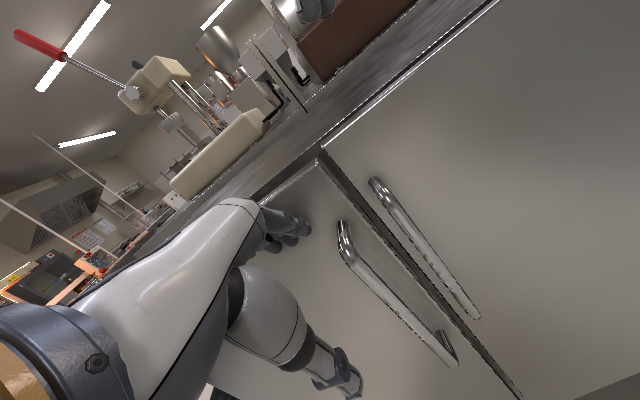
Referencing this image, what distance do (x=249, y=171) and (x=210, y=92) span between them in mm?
739

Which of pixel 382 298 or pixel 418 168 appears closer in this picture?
pixel 382 298

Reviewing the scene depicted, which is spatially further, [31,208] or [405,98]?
[31,208]

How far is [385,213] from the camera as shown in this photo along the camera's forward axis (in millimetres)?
273

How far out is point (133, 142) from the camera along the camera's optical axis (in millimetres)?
5720

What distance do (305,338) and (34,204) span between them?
4836 millimetres

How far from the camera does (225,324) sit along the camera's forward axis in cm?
8.0

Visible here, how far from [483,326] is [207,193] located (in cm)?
62.9

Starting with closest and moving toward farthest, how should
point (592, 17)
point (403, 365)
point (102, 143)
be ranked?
point (592, 17) → point (403, 365) → point (102, 143)

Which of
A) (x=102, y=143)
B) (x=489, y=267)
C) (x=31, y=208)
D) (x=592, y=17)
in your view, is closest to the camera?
(x=592, y=17)

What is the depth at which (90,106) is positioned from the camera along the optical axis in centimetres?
339.9

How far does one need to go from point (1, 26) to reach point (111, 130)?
3.178m

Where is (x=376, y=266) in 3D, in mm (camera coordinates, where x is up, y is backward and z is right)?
(-73, -261, 62)

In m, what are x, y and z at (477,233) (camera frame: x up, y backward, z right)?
(-0.041, -0.295, 0.195)

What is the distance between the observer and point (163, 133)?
568.4 cm

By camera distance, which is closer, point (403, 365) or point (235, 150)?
point (403, 365)

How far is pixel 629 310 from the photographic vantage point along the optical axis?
384mm

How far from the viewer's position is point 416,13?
0.479m

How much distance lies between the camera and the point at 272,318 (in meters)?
0.093

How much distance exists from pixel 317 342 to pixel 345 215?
12.6 centimetres

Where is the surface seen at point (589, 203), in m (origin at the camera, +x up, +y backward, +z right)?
(-0.004, -0.288, 0.326)

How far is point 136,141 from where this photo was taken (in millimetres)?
5715

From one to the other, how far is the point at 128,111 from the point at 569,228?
5.874m
